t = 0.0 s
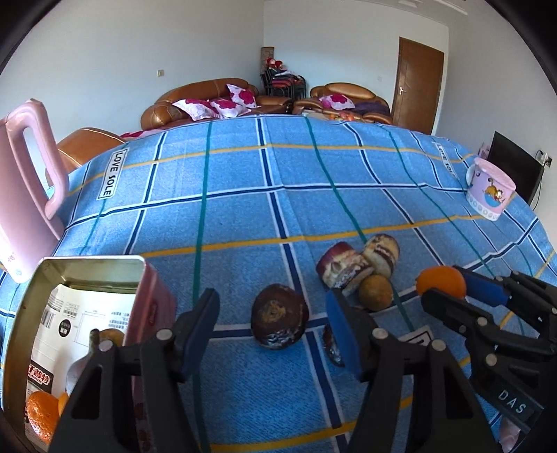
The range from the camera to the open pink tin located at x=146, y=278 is 109 mm.
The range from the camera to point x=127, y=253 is 177 mm.
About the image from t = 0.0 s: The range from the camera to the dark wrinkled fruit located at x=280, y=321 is 116 mm.
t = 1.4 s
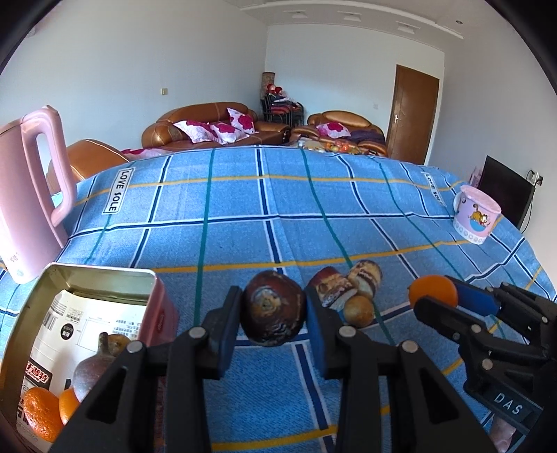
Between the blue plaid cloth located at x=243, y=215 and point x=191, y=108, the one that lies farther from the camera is point x=191, y=108.
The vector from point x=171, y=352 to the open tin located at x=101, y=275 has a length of 129 mm.
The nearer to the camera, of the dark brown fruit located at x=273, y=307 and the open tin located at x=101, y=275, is the dark brown fruit.
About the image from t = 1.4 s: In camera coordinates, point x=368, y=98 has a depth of 3041 mm.
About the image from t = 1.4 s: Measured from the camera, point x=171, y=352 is 64 mm away.
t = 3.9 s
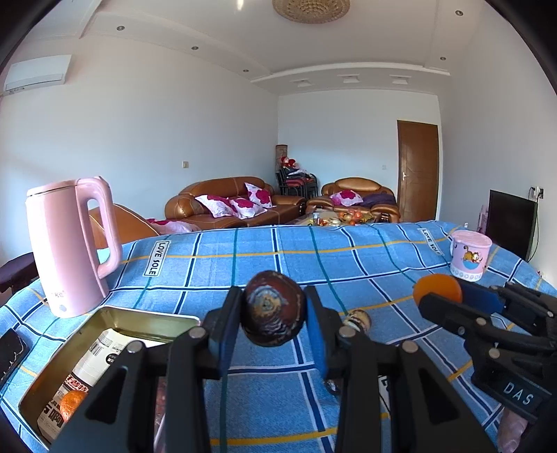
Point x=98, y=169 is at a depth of 1544 mm.
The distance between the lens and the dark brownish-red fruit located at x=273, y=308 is 105 mm.
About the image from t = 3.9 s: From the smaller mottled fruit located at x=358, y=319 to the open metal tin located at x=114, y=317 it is 299 mm.
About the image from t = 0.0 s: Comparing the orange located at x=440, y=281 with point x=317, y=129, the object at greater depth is point x=317, y=129.
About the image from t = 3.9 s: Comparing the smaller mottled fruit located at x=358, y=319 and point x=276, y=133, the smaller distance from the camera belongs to the smaller mottled fruit located at x=358, y=319.
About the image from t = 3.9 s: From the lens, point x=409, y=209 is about 3587 mm away.
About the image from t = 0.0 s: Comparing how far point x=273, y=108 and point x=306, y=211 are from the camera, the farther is point x=273, y=108.
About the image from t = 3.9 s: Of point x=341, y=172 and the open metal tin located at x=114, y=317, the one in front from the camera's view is the open metal tin located at x=114, y=317.
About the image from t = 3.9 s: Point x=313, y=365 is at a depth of 186 mm.
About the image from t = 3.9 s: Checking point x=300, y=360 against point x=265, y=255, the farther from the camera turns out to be point x=265, y=255.
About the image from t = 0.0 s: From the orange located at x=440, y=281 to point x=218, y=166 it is 266 mm.
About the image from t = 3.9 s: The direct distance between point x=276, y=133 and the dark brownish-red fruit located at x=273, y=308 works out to 4885 mm.
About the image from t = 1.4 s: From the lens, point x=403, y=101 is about 2807 mm away.
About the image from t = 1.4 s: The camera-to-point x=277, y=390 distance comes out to 116 mm.
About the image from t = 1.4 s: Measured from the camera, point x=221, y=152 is 331 mm away.
